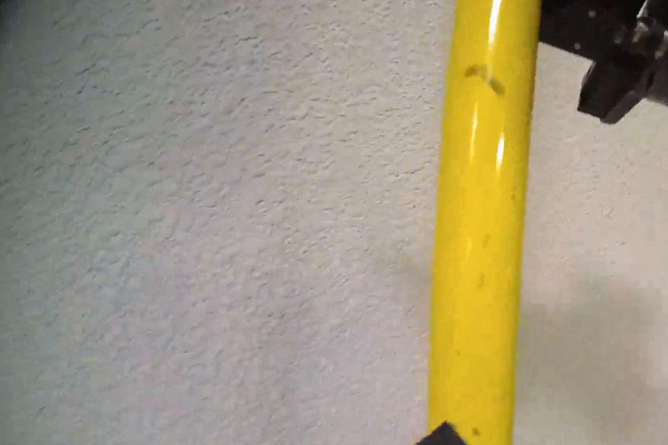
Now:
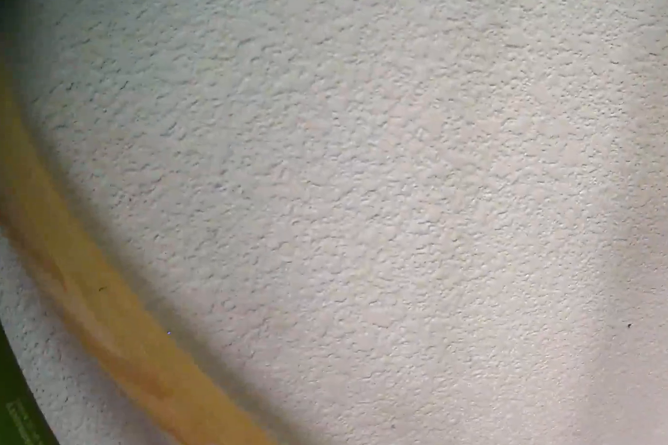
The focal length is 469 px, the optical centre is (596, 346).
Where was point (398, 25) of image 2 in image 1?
[213, 419]
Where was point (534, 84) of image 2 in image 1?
[339, 413]
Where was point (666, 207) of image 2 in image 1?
out of view
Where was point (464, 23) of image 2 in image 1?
[266, 396]
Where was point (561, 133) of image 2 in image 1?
[372, 436]
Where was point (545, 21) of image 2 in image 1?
[335, 367]
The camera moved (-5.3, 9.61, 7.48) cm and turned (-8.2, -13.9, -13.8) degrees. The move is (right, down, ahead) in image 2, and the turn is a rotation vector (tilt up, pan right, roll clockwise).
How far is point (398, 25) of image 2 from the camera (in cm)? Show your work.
Match in image 1: (213, 419)
Lens distortion: too large to triangulate
Estimated depth ≈ 17.6 cm
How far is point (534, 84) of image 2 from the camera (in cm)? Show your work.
Match in image 1: (339, 413)
Lens distortion: too large to triangulate
Estimated depth ≈ 21.6 cm
